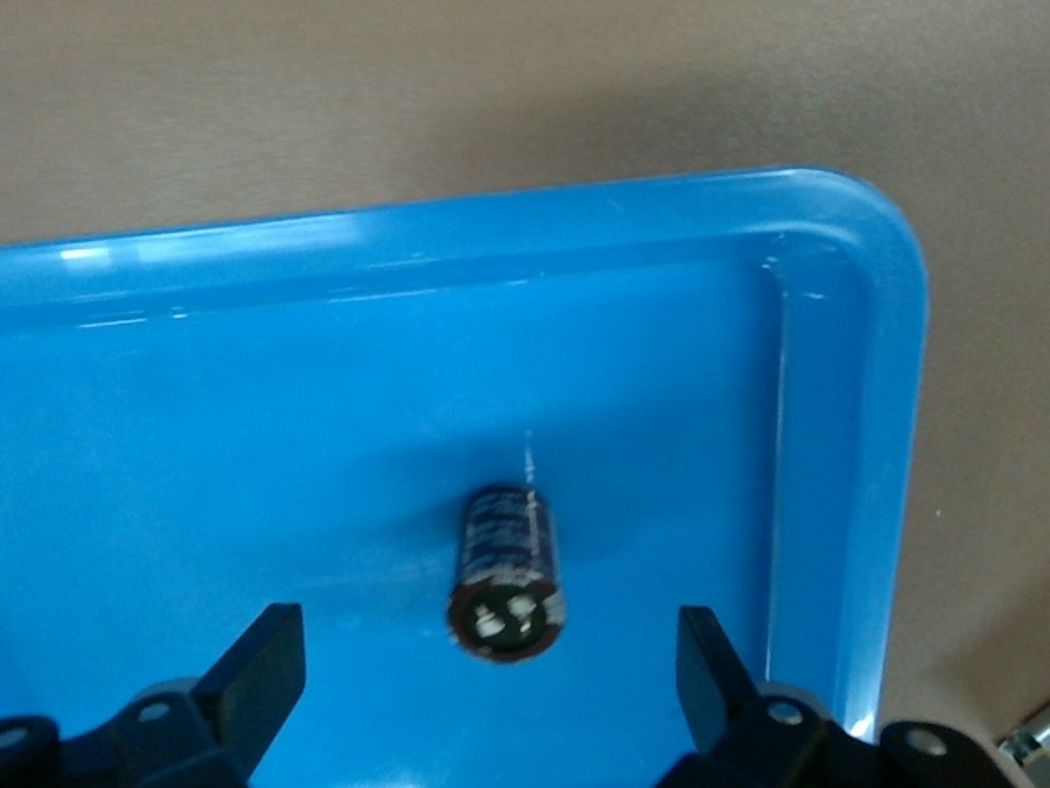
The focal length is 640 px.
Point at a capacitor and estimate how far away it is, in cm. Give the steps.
Position in the image: (507, 575)
Endpoints: (456, 575), (556, 570)
Apparent size = √((556 − 456)² + (575 − 570)²) = 100 px
True size ≈ 2.5 cm
Depth = focal length × true size ÷ apparent size = 640 × 2.5 ÷ 100 = 16.0 cm
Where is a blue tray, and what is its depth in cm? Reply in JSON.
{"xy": [246, 411], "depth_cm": 18.7}
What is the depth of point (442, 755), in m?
0.23
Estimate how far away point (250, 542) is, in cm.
20.1
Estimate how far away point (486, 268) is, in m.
0.17
